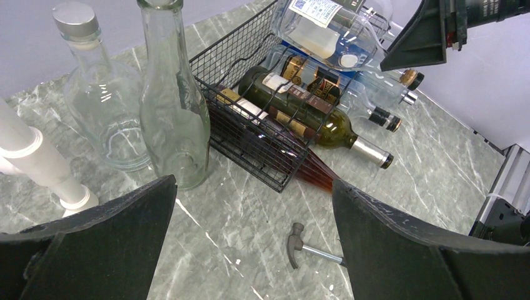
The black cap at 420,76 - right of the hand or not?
yes

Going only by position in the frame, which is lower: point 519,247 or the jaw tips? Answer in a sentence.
Point 519,247 is lower in the frame.

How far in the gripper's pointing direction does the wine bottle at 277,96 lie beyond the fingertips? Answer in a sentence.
Looking down the gripper's axis, the fingertips are behind the wine bottle at 277,96 by 28.3 centimetres.

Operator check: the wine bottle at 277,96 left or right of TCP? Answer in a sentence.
In the photo, the wine bottle at 277,96 is found to the right of the gripper.

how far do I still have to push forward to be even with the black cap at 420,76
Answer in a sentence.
To be level with the black cap at 420,76, the gripper must still advance 27.1 centimetres.

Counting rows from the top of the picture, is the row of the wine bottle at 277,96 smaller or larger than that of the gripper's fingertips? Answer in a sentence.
The row number is smaller for the wine bottle at 277,96.

